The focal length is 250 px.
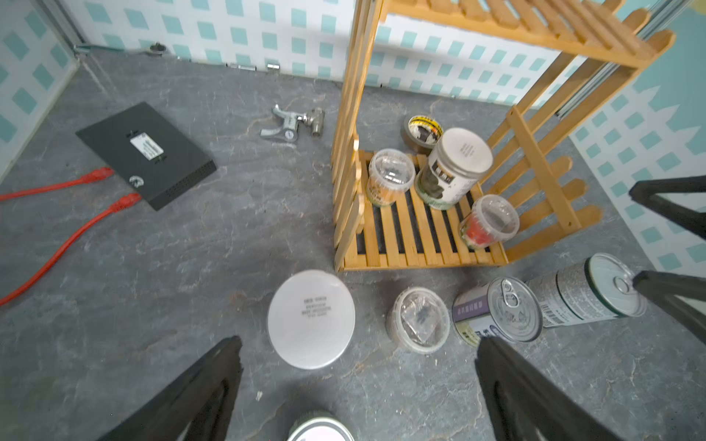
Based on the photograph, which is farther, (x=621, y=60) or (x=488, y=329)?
(x=488, y=329)

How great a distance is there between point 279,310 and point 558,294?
372 millimetres

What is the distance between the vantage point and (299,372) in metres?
0.292

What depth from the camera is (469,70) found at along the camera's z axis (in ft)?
2.088

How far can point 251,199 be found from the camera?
384 millimetres

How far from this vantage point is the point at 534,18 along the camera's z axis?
21.2cm

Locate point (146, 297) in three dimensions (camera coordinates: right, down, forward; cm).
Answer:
(-25.1, 9.4, 29.4)

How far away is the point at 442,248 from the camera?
0.394 metres

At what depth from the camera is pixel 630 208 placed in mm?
610

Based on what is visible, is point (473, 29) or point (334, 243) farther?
point (334, 243)

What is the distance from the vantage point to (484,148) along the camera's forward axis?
1.228 ft

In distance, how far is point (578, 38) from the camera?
22.3 centimetres

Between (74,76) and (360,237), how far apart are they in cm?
55.8

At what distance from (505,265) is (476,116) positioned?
0.376 metres

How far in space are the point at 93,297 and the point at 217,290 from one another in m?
0.130

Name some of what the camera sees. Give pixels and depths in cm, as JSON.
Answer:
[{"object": "white-lidded jar", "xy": [312, 318], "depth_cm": 23.1}]

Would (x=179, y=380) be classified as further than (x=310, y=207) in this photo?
No

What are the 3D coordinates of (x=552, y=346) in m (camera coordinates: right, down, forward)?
(0.299, 0.191, 0.376)
